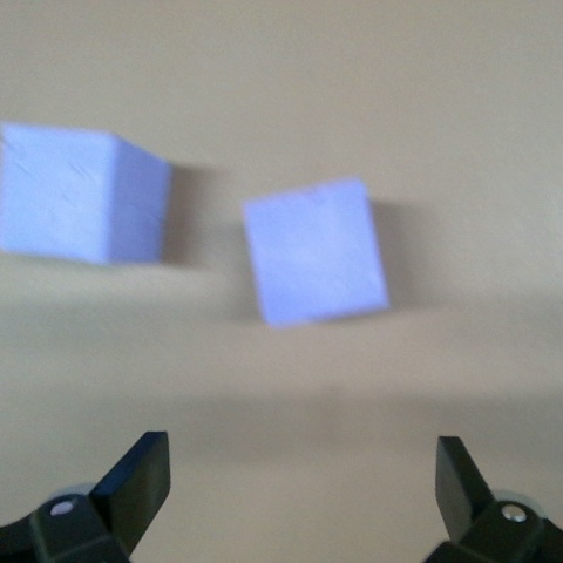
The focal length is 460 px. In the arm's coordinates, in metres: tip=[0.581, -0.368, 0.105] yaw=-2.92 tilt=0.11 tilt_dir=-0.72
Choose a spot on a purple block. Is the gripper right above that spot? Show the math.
Purple block: at (82, 194)
Spot straight below the gripper: (327, 391)
Gap right in the image ≈ -0.113 m
Gap up in the image ≈ 0.109 m
Image right, in the arm's axes = (cos(yaw), sin(yaw)) = (cos(-2.92), sin(-2.92)) = (-0.976, -0.220)
Image up, in the arm's axes = (-sin(yaw), cos(yaw)) = (0.220, -0.976)
Move = gap right * image right + gap up * image up = -0.113 * (-0.976, -0.220) + 0.109 * (0.220, -0.976) = (0.134, -0.082) m
Goal = tip + move = (0.581, -0.368) + (0.134, -0.082) = (0.715, -0.450) m
Length of the move = sqrt(0.134^2 + (-0.082)^2) = 0.157 m
Lined up (within 0.02 m)? 0.157 >= 0.02, so no
